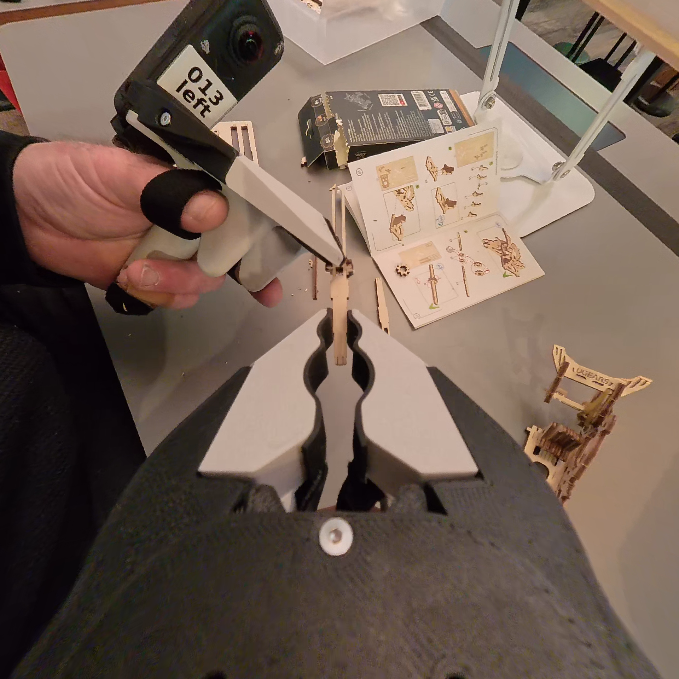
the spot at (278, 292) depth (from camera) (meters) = 0.193
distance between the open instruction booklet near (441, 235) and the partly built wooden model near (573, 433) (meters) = 0.214
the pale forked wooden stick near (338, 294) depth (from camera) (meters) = 0.138
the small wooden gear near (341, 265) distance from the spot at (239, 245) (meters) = 0.052
